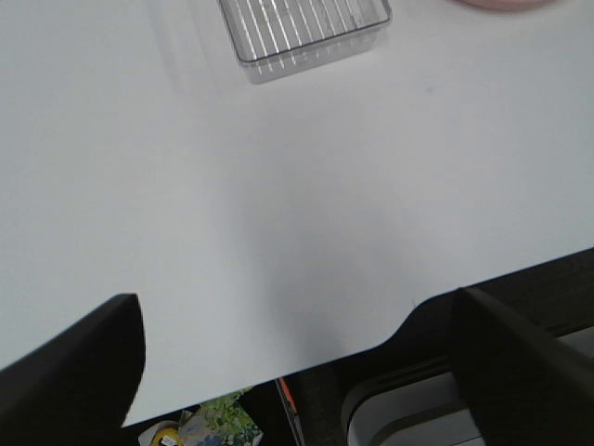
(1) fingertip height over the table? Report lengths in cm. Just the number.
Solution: 26.2
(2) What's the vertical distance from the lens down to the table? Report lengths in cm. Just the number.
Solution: 38.7
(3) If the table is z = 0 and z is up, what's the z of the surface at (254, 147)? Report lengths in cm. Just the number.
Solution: 0.0
